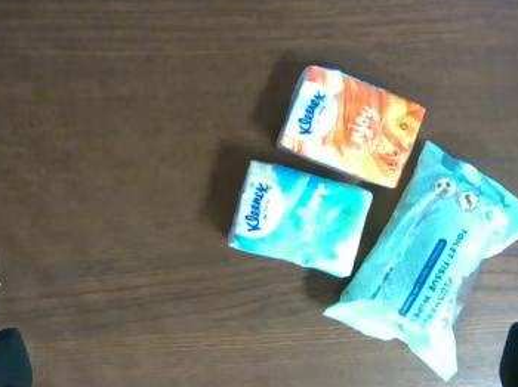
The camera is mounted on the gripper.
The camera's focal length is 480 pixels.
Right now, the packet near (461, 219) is 20.8cm from the gripper tips.
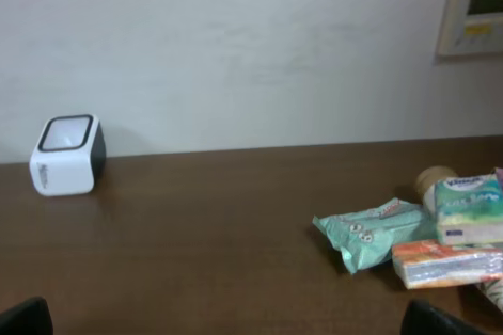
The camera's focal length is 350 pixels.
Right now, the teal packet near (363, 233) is 27.5cm from the gripper tips.
